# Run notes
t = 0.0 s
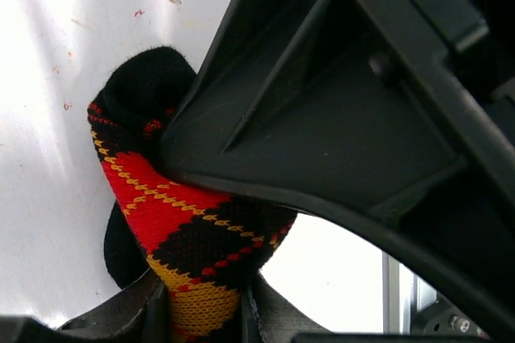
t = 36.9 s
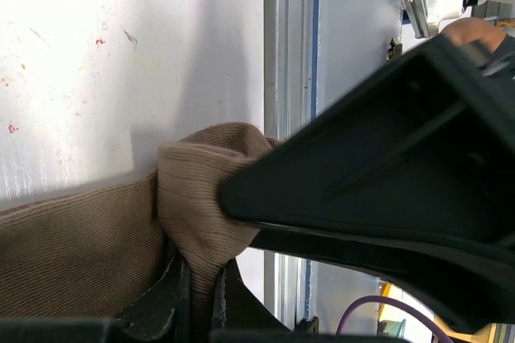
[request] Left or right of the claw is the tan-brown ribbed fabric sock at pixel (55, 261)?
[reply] Left
